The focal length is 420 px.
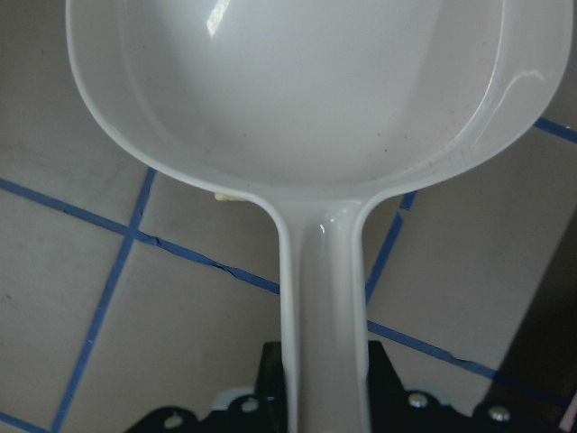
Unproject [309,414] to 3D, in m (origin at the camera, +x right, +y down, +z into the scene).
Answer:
(0.005, 0.068, 0.141)

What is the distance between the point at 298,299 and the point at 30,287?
38.4 cm

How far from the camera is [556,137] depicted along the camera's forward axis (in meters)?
0.396

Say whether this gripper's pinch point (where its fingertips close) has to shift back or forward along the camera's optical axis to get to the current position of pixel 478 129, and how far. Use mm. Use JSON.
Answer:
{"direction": "forward", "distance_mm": 38}

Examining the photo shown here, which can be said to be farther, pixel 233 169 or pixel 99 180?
pixel 99 180

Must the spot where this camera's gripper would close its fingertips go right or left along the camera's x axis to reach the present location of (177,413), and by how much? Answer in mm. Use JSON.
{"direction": "left", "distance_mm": 41}

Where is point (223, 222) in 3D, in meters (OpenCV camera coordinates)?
(-0.069, 0.009, 0.409)

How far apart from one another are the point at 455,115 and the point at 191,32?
0.464 ft

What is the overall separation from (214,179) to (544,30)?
6.36 inches

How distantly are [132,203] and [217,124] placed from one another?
0.754 ft

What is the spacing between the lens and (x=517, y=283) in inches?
16.19

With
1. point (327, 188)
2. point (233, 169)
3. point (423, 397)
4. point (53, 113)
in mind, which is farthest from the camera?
point (53, 113)

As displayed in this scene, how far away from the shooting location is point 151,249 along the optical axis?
414mm

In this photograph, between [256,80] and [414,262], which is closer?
[256,80]

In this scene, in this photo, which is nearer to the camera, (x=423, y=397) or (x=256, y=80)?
(x=423, y=397)

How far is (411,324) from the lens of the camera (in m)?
0.417

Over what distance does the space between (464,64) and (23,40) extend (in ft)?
1.310

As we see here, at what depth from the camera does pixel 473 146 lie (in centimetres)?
18.6

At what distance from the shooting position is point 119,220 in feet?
1.349

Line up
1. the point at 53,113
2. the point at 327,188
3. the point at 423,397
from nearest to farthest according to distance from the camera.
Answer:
the point at 423,397, the point at 327,188, the point at 53,113

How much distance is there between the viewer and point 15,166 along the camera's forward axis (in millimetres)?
408

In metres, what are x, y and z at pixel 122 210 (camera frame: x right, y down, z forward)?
(-0.169, -0.003, 0.410)

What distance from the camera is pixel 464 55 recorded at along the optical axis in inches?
8.22

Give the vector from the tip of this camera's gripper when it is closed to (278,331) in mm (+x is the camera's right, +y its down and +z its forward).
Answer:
(-27, 59, 261)

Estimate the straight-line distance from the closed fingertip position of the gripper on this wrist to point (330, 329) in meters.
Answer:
0.024

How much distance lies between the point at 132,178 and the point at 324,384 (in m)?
0.326

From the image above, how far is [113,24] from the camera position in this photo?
0.201m
